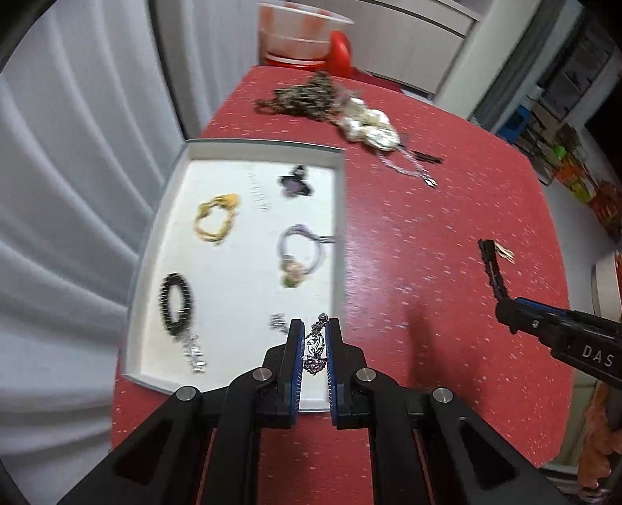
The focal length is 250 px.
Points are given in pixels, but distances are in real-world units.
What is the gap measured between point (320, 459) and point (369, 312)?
167 mm

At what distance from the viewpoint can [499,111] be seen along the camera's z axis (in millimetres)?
1091

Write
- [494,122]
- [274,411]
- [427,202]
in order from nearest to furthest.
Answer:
[274,411]
[427,202]
[494,122]

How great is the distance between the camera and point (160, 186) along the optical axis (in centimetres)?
46.3

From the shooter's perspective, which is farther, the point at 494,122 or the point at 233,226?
the point at 494,122

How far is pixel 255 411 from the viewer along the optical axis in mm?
61

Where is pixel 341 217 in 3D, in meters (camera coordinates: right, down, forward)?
(0.033, -0.038, 0.265)

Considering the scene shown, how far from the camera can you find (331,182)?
0.307m

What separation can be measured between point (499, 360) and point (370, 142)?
1.187ft

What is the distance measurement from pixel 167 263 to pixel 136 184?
0.913 ft

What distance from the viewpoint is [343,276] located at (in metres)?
0.234

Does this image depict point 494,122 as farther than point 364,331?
Yes

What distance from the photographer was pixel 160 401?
18.7 cm

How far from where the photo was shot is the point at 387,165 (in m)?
0.335

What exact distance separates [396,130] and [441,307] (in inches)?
11.99

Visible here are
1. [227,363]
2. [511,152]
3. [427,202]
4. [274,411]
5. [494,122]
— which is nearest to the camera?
[274,411]

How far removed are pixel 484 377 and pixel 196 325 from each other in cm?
34.9

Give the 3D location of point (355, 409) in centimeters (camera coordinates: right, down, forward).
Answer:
(1.4, 4.8, 6.4)

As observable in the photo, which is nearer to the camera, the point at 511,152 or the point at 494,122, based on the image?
the point at 511,152

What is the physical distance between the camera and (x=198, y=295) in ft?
0.765

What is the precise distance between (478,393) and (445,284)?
0.154m

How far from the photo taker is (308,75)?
0.429 meters

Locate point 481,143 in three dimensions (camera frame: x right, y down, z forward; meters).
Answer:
(0.384, -0.252, 0.423)
